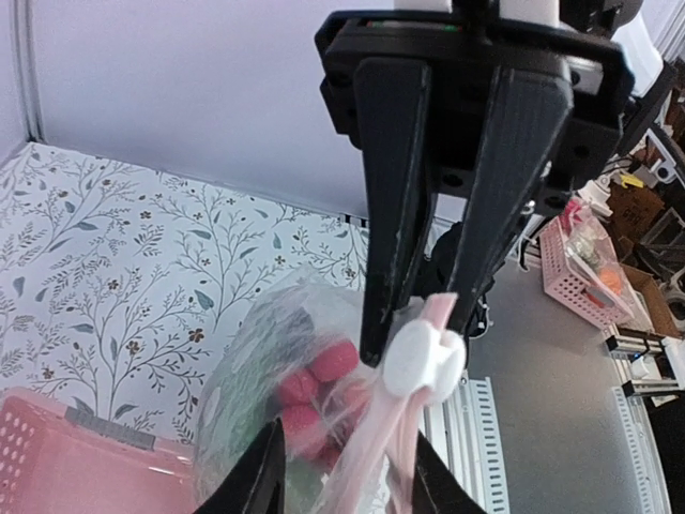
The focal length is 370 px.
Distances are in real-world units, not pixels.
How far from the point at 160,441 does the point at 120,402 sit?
0.114 meters

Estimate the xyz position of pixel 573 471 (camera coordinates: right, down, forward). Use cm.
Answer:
(34.9, 32.7, 39.8)

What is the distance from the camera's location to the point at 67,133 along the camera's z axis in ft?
1.750

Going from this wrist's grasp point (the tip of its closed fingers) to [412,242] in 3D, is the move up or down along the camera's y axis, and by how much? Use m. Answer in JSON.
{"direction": "up", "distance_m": 0.054}

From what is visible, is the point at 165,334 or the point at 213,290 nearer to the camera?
the point at 165,334

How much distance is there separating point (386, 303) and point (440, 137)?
51 millimetres

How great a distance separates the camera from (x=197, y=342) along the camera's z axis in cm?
38.4

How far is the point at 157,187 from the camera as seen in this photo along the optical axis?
0.519m

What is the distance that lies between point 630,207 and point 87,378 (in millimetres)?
4403

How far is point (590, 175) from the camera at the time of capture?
0.345 ft

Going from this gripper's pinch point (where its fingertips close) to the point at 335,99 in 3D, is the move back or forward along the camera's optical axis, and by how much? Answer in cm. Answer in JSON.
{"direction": "forward", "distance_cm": 2.0}

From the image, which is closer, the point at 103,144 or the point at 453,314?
the point at 453,314

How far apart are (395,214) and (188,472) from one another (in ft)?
1.064

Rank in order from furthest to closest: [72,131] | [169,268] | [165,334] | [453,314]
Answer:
1. [72,131]
2. [169,268]
3. [165,334]
4. [453,314]

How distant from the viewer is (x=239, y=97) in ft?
1.700

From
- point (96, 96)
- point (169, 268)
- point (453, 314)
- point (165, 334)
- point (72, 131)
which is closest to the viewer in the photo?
point (453, 314)

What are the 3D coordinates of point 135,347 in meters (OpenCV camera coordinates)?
(-0.226, 0.105, 0.352)

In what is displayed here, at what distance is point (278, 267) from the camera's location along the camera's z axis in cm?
49.6

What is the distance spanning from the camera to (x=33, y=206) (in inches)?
16.22

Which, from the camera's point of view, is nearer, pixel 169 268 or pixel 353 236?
pixel 169 268

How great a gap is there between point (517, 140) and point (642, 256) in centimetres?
292.9

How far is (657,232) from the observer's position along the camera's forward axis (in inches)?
94.82

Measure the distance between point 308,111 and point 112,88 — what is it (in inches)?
13.32

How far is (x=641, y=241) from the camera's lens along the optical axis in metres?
2.495

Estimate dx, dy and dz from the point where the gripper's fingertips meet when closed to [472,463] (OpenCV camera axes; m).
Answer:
(0.164, 0.208, 0.284)

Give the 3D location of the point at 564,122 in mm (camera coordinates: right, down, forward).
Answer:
(54, -31, 72)

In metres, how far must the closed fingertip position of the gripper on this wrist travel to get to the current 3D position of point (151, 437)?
0.221
